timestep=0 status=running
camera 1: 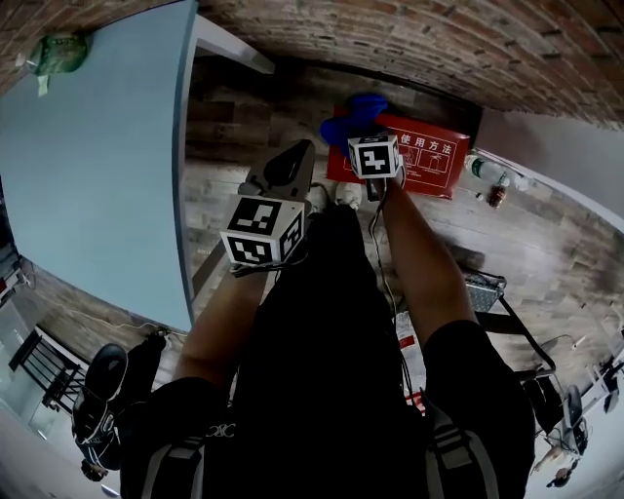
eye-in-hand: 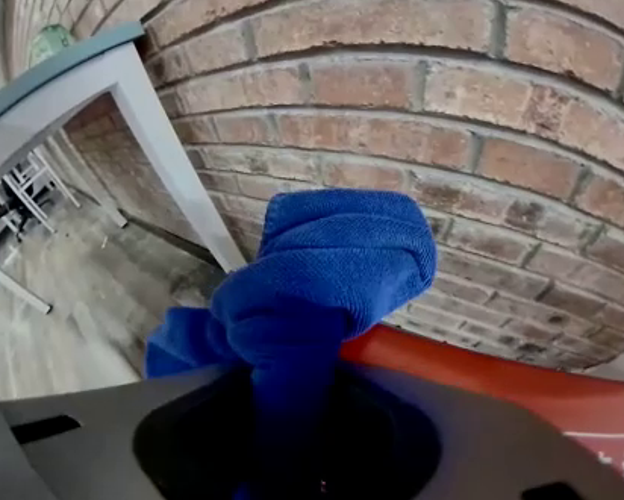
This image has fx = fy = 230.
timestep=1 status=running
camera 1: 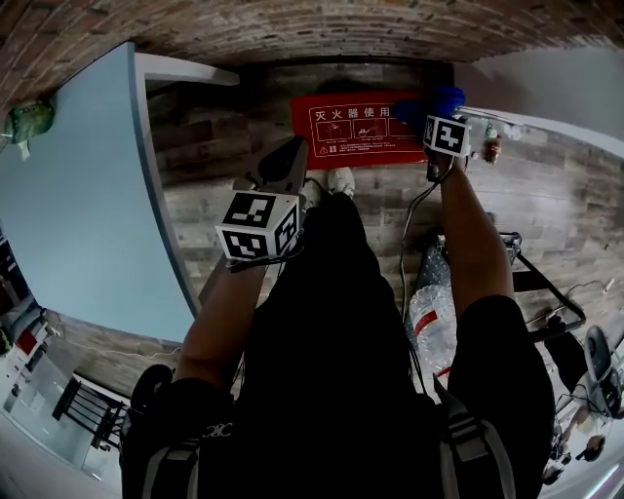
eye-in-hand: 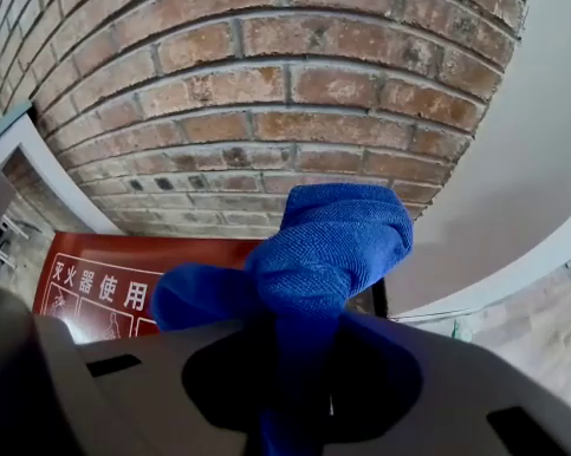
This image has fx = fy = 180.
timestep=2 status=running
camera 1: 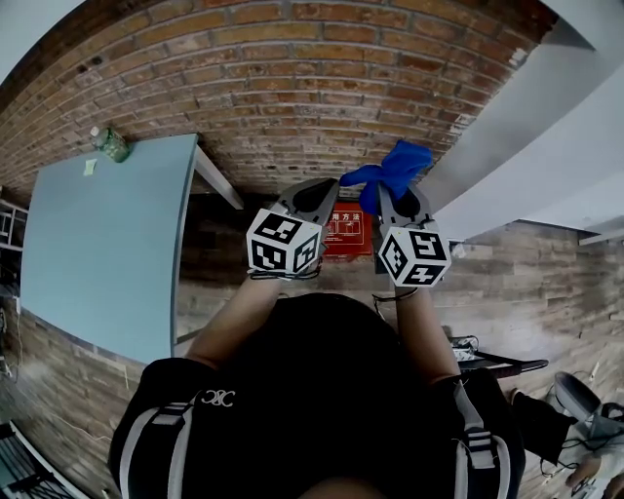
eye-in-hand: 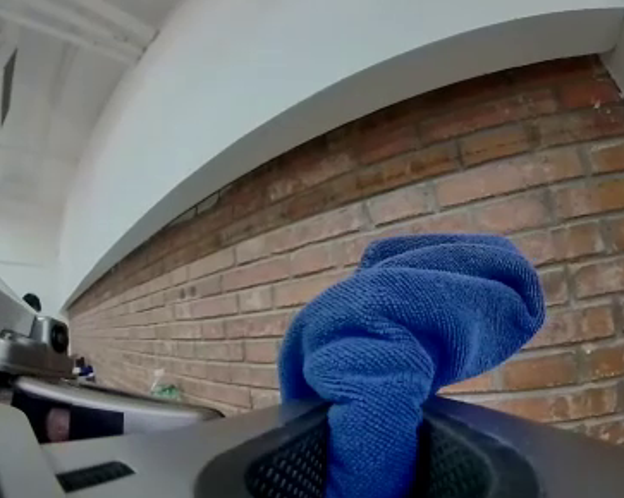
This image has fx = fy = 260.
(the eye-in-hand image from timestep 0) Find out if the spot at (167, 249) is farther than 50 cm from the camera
yep
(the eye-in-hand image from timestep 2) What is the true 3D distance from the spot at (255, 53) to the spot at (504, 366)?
75.6 cm
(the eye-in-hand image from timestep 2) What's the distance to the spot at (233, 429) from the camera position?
7.0 cm
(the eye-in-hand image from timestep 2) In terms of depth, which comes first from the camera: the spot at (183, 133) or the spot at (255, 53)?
the spot at (255, 53)
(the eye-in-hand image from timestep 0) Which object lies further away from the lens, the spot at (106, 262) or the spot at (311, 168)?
the spot at (106, 262)
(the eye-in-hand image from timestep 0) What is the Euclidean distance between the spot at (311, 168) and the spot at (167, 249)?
99.6 cm
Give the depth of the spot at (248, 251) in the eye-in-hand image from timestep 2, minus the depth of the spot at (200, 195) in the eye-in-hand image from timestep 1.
25.1 cm
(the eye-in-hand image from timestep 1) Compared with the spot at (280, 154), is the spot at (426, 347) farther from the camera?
nope
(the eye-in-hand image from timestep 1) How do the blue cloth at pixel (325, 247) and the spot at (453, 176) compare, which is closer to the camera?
the blue cloth at pixel (325, 247)
